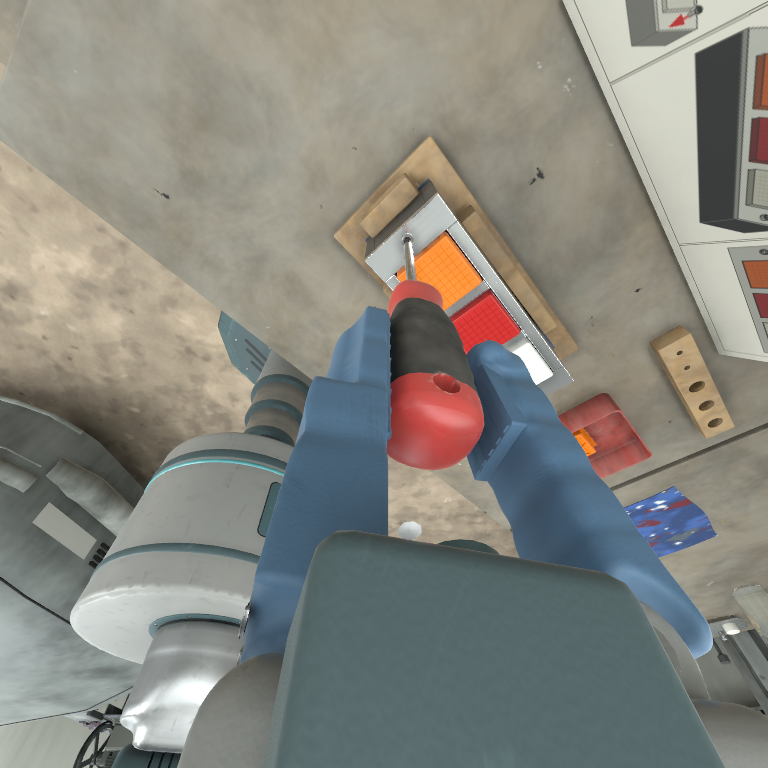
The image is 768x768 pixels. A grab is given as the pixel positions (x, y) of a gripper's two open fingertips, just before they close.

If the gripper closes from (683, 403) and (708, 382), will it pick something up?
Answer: No

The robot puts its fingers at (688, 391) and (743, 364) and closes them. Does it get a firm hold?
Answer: No

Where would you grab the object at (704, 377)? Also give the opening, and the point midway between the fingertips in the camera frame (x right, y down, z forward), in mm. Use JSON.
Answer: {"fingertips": [[666, 396], [717, 371]], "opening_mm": 55, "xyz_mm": [360, 0, 430]}

